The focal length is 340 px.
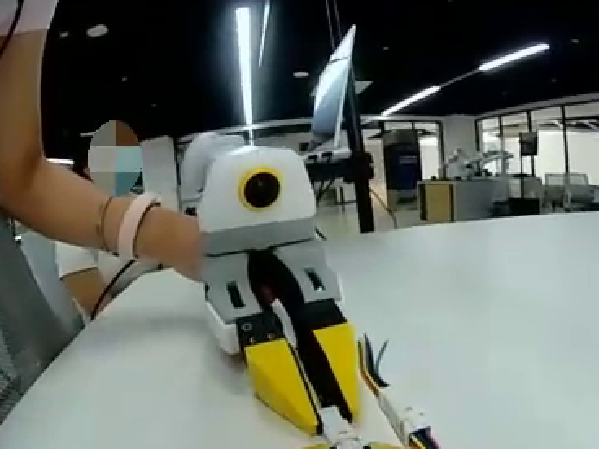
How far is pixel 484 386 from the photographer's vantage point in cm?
13.8

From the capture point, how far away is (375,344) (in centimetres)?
20.4

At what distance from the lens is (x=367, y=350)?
190mm

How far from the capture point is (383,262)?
16.08 inches

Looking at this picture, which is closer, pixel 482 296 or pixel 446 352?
pixel 446 352

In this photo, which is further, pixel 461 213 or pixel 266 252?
pixel 461 213

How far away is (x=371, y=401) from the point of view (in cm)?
14.5

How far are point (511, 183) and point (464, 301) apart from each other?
5208 millimetres

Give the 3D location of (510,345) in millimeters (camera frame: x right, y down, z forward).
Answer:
(127, 69, 170)

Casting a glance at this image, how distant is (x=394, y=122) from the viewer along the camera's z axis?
5709 millimetres

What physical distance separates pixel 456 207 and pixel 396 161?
146.7 cm

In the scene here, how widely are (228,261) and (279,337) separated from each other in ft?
0.243

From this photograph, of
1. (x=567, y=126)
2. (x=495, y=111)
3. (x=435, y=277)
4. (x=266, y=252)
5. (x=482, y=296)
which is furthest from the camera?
(x=495, y=111)

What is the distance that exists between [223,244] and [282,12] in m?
3.630

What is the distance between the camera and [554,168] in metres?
4.504

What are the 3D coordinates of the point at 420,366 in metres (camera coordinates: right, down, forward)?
(0.066, 0.077, 0.168)

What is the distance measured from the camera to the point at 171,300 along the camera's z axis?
372 mm

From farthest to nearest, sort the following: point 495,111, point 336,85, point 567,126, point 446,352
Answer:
point 495,111 → point 567,126 → point 336,85 → point 446,352

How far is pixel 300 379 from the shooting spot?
0.137m

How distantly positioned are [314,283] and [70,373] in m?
0.209

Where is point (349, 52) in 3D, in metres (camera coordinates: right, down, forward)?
(0.079, -0.320, 0.574)

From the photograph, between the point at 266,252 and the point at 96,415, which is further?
the point at 266,252

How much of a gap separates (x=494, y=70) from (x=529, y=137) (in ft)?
4.281
